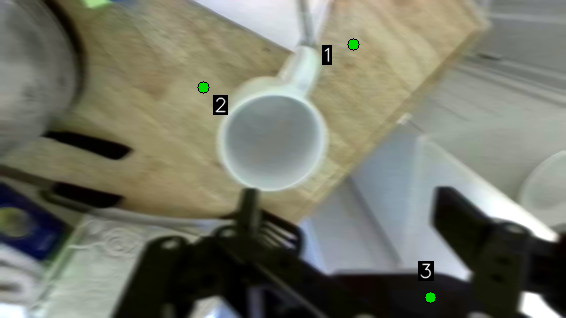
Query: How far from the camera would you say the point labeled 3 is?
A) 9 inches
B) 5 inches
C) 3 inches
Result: C
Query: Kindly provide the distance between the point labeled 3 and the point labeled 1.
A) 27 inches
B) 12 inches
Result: B
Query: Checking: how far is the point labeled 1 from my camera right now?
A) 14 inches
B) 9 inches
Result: A
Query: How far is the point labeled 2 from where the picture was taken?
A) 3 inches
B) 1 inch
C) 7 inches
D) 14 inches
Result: D
